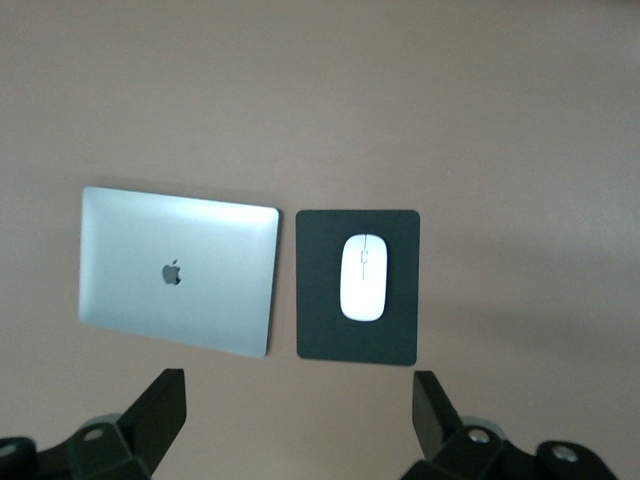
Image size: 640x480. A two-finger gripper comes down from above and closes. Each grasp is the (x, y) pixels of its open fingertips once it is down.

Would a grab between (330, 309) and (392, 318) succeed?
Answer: No

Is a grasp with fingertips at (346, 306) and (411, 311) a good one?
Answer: No

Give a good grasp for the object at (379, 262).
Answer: [[334, 275], [393, 278]]

